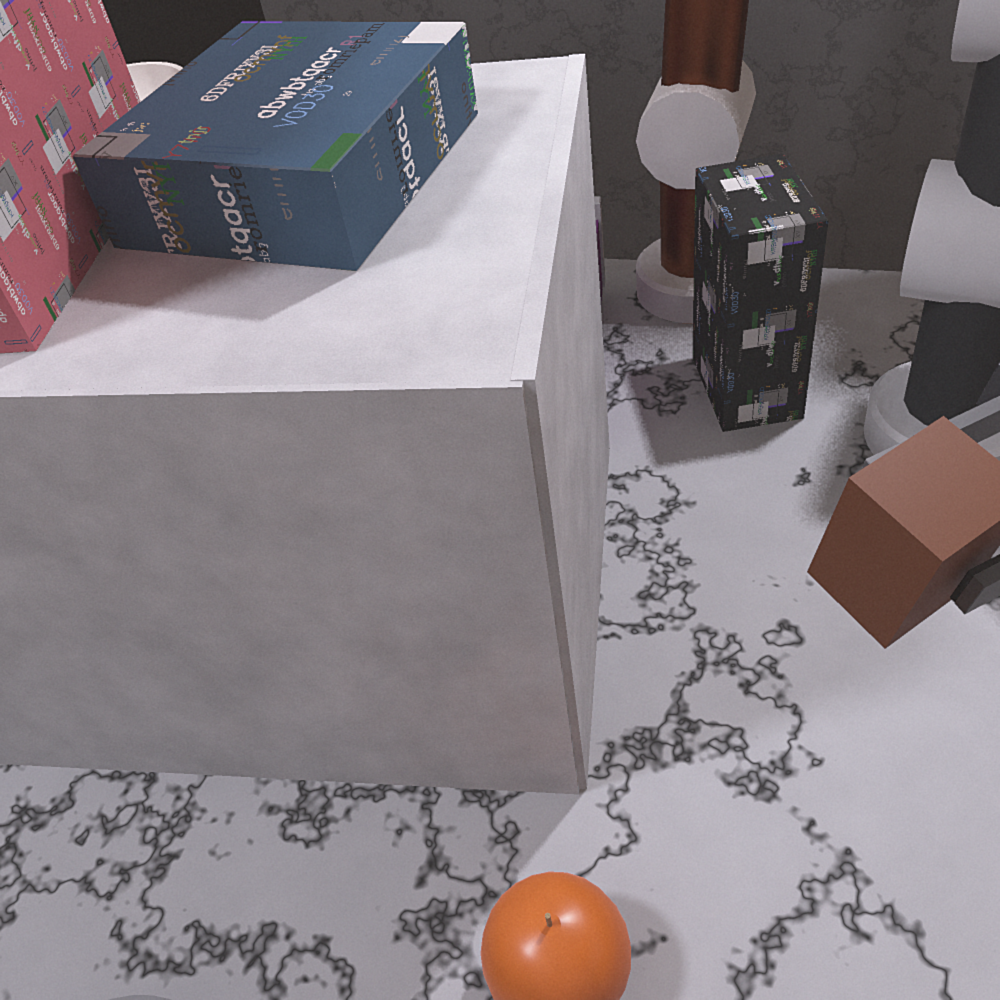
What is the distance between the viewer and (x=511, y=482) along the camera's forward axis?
0.385 meters

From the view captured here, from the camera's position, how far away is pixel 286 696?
20.54 inches

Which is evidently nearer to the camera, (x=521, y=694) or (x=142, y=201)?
(x=142, y=201)

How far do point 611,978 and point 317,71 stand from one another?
43.4 centimetres

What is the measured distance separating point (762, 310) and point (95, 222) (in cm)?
42.8

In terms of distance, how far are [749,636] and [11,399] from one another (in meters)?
0.437

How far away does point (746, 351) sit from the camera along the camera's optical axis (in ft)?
2.297

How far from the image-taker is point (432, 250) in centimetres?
42.2

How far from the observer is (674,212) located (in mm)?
804

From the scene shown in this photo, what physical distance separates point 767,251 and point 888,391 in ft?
0.492

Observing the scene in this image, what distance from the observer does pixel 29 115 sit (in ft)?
1.331

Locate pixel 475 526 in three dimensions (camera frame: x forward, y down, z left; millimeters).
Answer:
(406, 11, 10)

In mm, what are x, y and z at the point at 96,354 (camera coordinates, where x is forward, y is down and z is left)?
(398, -59, 163)

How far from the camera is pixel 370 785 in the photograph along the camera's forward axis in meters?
0.580

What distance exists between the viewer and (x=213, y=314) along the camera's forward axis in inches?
16.08

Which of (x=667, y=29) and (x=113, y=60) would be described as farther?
(x=667, y=29)

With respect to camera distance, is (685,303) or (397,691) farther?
(685,303)
